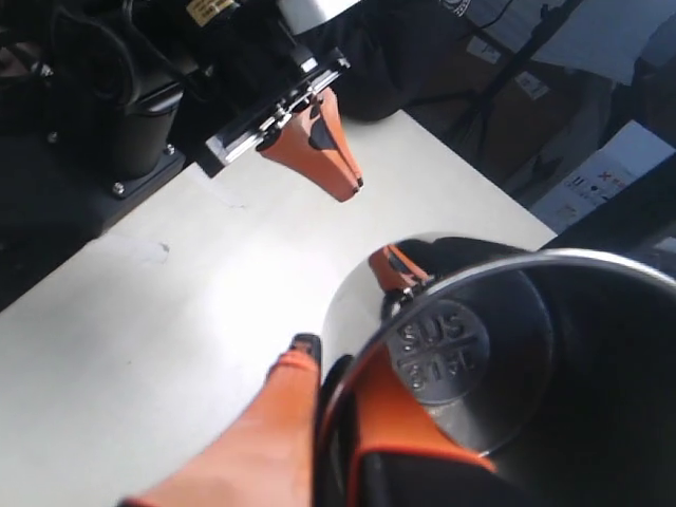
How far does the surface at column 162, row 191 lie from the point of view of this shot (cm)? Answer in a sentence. I'd estimate 52.2 centimeters.
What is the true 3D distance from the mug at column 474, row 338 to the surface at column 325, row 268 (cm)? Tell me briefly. 42.6 centimeters
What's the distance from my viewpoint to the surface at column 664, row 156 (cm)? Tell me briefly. 142.8 centimeters, roughly.
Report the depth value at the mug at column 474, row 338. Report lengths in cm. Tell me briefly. Around 15.0 centimeters.
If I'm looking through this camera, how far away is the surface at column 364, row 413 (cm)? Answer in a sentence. I'd estimate 8.2 centimeters.
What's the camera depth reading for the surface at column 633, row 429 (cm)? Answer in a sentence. It's about 12.7 centimeters away.
